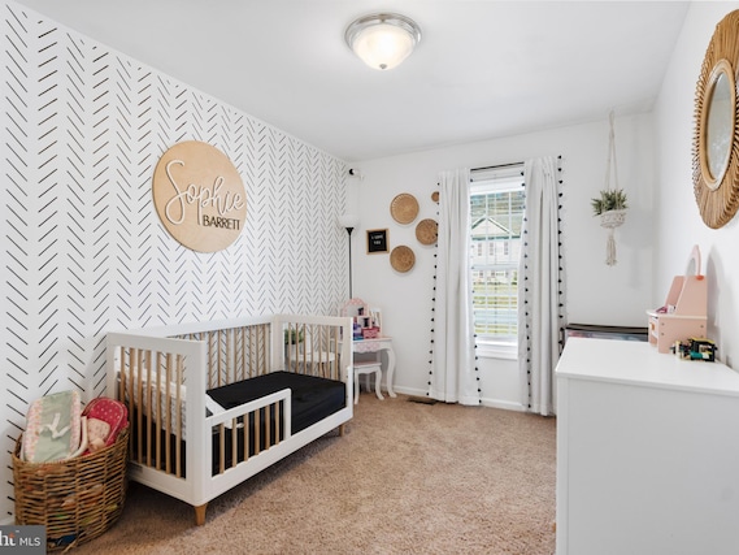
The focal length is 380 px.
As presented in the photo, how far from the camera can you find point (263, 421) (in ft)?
7.03

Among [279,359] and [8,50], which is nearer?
[8,50]

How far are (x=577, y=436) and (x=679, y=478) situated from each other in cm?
25

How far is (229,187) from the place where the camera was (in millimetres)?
2748

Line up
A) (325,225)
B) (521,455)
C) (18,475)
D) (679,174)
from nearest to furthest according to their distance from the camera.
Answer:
(18,475)
(679,174)
(521,455)
(325,225)

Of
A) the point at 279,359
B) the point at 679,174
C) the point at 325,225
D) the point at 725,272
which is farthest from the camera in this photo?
the point at 325,225

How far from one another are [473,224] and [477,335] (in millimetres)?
1051

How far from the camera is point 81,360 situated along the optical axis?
1.97 metres

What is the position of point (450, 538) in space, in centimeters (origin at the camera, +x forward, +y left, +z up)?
(167, -35, -115)

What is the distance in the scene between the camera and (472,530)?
172cm

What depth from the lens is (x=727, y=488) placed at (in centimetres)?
95

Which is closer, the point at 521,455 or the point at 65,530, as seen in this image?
the point at 65,530

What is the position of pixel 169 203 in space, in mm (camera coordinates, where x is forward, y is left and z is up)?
(2374, 1246, 462)

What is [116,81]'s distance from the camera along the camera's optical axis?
2107 mm

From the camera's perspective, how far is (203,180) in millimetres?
2559

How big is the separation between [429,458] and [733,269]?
1.85 m

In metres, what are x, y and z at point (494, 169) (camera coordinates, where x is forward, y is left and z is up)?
(3.37, -1.11, 0.96)

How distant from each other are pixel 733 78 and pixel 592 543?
4.81 feet

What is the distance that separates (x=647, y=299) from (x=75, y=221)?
3741 millimetres

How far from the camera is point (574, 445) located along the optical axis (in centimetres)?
111

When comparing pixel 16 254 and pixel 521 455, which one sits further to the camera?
pixel 521 455

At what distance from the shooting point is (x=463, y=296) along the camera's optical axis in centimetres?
343

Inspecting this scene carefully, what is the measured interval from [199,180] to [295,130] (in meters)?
1.05
